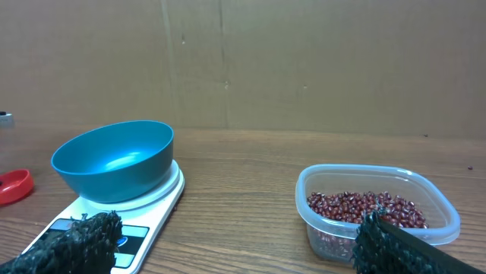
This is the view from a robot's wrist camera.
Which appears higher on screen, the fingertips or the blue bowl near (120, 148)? the blue bowl near (120, 148)
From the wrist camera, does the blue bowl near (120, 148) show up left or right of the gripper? left
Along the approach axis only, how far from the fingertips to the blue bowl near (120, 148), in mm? about 316 mm
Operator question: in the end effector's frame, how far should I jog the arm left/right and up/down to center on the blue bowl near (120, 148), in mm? 217 mm left / 130 mm down
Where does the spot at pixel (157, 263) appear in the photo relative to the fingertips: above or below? below
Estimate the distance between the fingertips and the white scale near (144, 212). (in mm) about 290 mm
